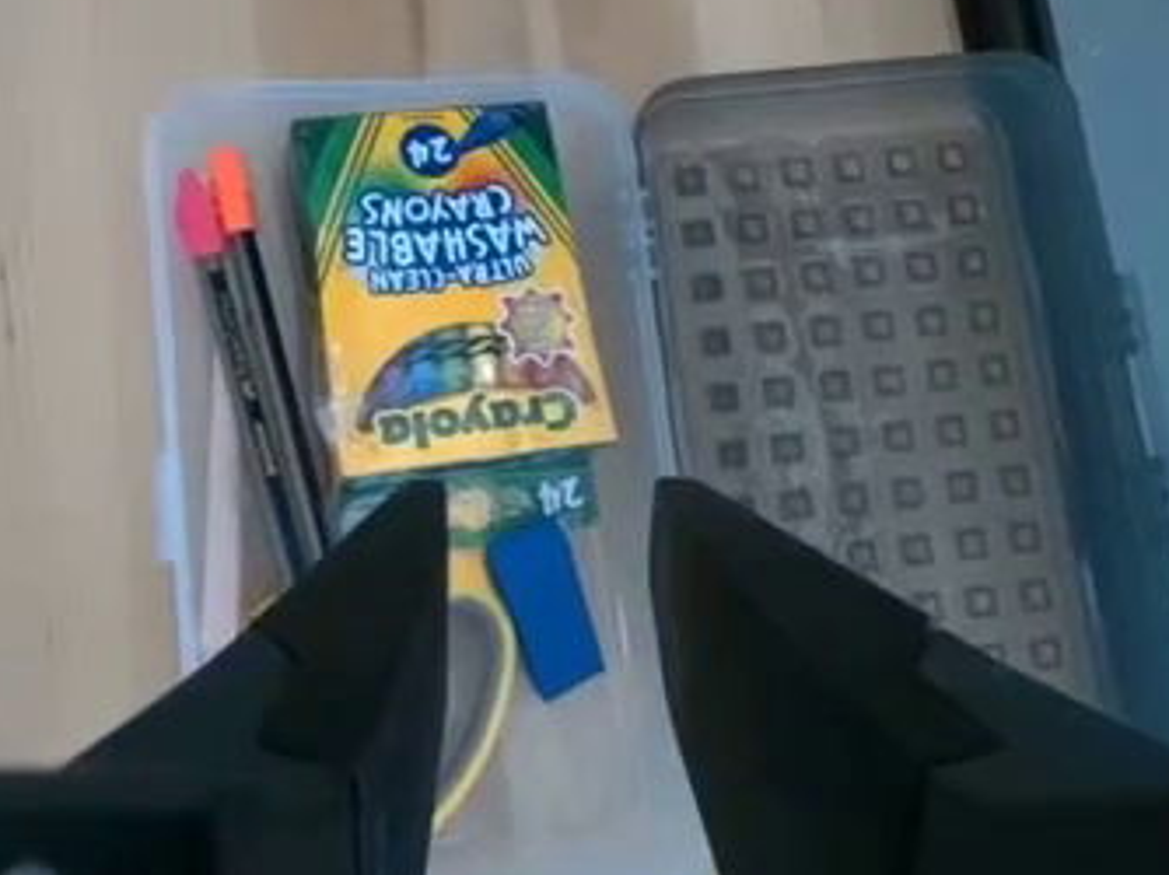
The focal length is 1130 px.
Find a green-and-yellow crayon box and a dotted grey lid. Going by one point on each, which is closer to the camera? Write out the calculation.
Green-and-yellow crayon box: at (449, 278), depth ≈ 29.5 cm
Dotted grey lid: at (862, 407), depth ≈ 34.5 cm
Compare the depths: 29.5 < 34.5
Closer to the camera: green-and-yellow crayon box
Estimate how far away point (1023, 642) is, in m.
0.335
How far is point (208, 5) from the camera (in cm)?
33.6
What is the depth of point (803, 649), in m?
0.072
